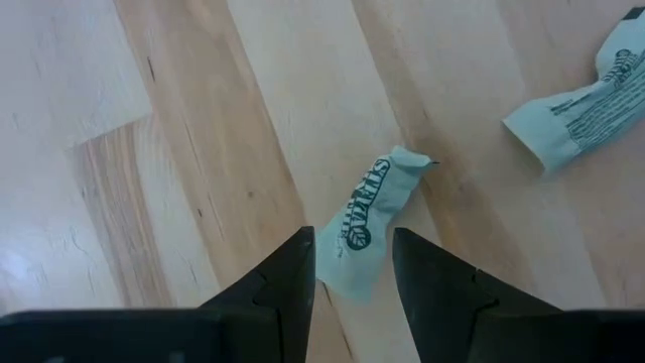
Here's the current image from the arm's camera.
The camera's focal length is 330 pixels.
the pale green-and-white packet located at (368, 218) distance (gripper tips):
0.9 centimeters
